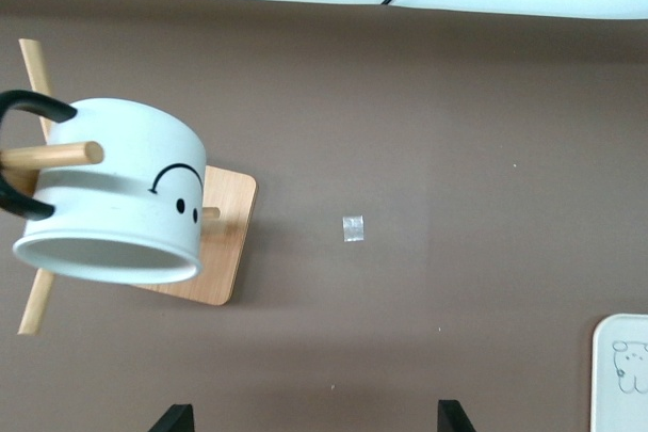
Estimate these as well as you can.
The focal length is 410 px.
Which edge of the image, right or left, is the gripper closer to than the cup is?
Right
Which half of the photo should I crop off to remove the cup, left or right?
Left
